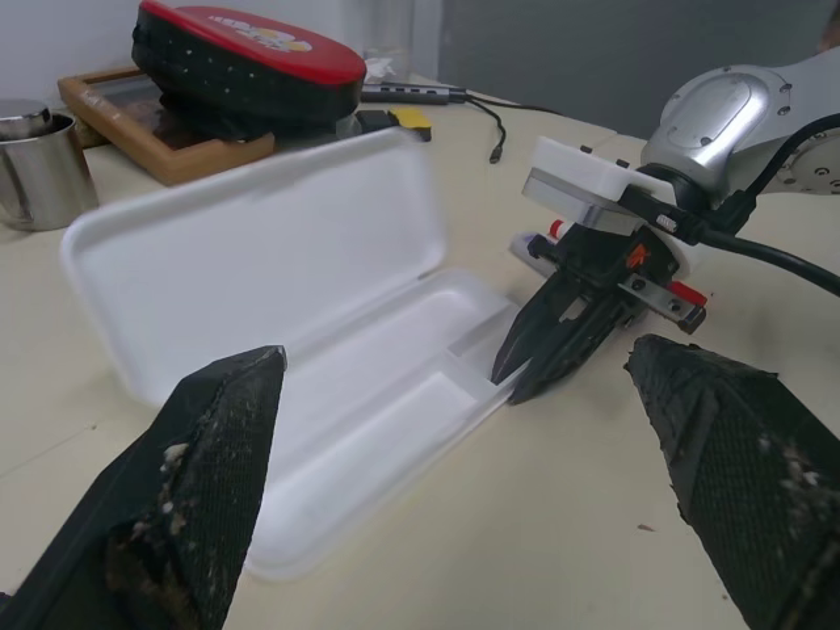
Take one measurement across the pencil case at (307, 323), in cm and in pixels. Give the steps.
Actual size ≈ 18.0 cm
Endpoints: (218, 175), (404, 484)
Size in the image = √((404 - 218)² + (484 - 175)²) = 361 px
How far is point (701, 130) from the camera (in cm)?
24.9
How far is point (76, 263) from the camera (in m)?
0.228
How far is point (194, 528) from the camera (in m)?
0.062
